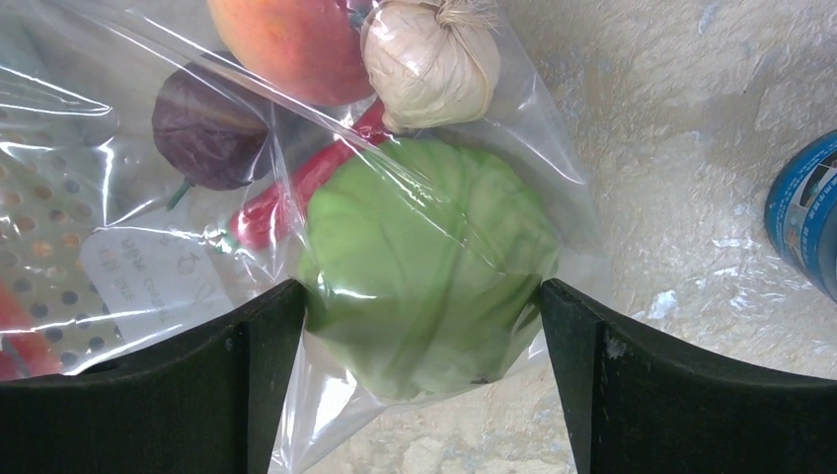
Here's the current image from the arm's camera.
To stack the round green cabbage on top of the red chili seen at (260, 222), which way across the picture must the round green cabbage be moved, left or right? left
If a laser pointer's dot moved from the round green cabbage to the red chili seen at (260, 222) on a screen displaying this picture, would it travel right or left? left
By the rule that equal-sized things look smaller with distance, which of two equal-sized objects at these positions would seem smallest, the round green cabbage or the red chili seen at (260, 222)? the red chili
If the small blue round container seen at (800, 214) slid sideways at a constant speed, which way, right or left, would get it out of the photo later? left
